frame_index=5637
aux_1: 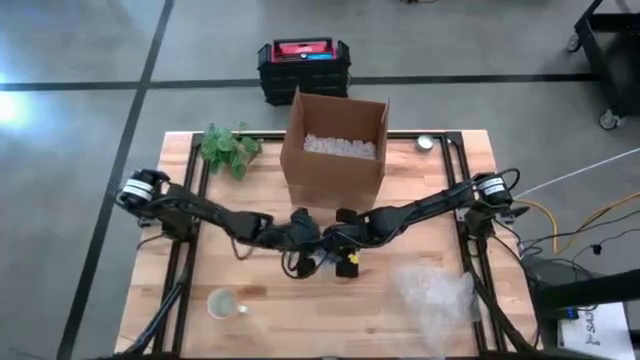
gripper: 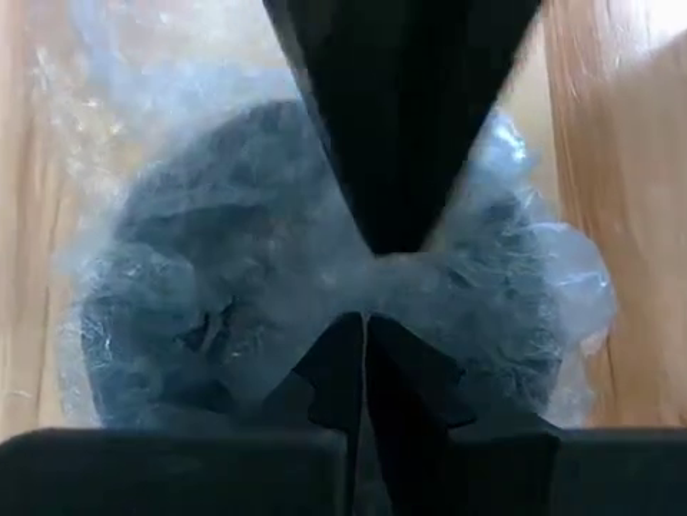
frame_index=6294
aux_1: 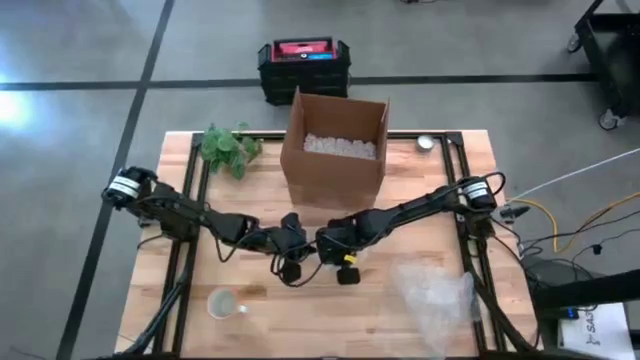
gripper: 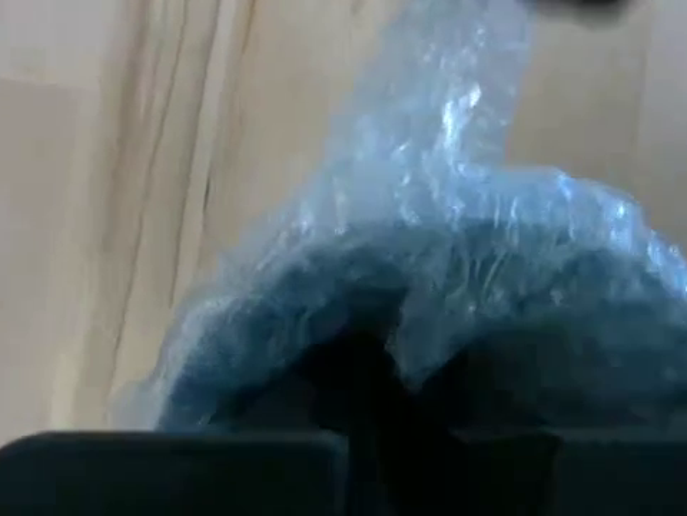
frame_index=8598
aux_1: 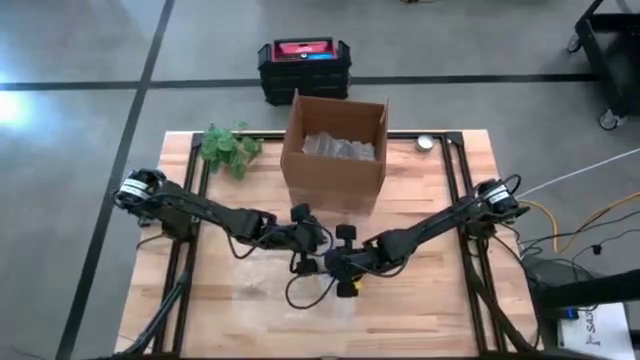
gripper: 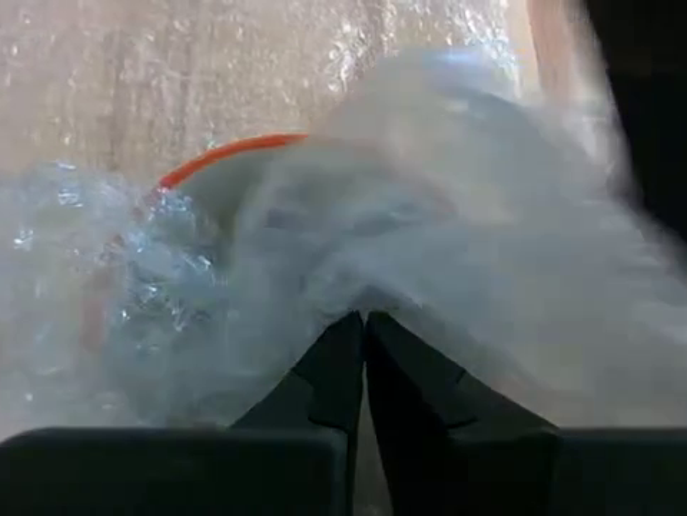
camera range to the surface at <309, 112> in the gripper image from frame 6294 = 13.1 centimetres.
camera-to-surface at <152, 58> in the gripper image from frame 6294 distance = 13.4 centimetres.
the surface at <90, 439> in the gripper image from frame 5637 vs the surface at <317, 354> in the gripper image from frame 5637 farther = The surface at <317, 354> in the gripper image from frame 5637.
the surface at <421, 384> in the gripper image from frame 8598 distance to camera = 7.0 centimetres.
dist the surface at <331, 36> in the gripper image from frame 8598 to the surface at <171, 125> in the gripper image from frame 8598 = 6.9 centimetres.
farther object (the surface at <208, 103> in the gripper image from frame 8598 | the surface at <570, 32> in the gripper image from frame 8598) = The surface at <570, 32> in the gripper image from frame 8598.
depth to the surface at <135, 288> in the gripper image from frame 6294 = 14.0 centimetres.
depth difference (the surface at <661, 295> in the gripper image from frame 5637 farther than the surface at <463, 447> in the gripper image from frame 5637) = 9.7 centimetres.
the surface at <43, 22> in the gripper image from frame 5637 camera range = 14.1 centimetres.
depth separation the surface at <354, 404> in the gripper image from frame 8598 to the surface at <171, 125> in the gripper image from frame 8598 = 8.6 centimetres.
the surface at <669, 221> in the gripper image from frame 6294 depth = 12.5 centimetres.
